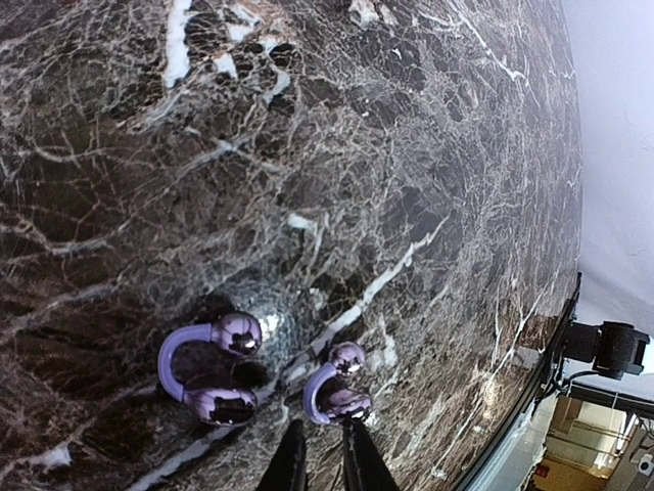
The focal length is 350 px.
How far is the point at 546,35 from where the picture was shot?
0.997ft

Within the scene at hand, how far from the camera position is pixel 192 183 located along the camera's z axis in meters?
0.079

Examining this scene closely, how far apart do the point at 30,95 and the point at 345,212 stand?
3.75 inches

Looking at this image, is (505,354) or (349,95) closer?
(349,95)

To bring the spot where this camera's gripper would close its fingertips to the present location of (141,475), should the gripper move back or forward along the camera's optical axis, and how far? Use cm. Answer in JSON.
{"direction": "back", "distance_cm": 1.8}

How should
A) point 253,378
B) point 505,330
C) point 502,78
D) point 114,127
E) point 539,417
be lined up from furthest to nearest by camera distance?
point 539,417 → point 505,330 → point 502,78 → point 253,378 → point 114,127

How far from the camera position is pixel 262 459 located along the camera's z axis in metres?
0.102

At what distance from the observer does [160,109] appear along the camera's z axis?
7.1 cm

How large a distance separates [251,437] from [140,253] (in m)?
0.067

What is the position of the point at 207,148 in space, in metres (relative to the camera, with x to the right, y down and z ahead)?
(-0.027, -0.024, 0.080)

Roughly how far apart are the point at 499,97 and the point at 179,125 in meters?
0.205

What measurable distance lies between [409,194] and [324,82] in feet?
0.188

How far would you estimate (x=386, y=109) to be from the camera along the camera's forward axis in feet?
0.398

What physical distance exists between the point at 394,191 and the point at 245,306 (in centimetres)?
7.1

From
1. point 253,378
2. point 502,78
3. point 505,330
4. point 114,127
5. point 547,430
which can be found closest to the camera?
point 114,127

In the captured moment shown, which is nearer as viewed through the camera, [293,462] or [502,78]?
[293,462]

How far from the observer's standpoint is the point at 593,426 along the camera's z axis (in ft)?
12.568

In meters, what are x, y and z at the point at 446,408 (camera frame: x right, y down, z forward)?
(0.079, 0.100, 0.192)

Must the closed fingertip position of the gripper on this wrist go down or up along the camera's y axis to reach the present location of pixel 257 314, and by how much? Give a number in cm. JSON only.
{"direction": "up", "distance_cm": 3.5}

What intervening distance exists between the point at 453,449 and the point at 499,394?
0.278ft

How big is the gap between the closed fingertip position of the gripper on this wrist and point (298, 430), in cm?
1.3

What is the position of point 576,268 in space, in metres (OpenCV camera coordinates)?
(0.488, 0.041, 0.537)

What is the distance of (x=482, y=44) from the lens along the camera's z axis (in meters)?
0.176

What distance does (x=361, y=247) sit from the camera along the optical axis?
120 mm

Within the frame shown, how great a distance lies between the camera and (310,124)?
0.327 feet

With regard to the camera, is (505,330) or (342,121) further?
(505,330)

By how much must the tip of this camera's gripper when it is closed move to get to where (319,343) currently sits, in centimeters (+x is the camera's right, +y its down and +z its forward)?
(-0.2, -2.2, 2.0)
